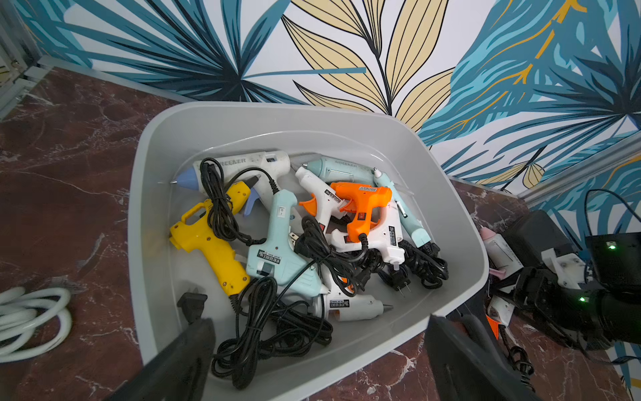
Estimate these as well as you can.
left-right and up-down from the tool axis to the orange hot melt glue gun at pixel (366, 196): 7 cm right / 6 cm down
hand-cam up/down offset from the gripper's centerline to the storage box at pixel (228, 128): 3 cm up
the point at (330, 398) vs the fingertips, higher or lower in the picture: lower
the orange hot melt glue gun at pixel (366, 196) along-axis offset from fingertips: 24 cm
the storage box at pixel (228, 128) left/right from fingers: 13 cm left
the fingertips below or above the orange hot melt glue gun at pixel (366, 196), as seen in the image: below
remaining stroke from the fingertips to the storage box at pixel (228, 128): 27 cm
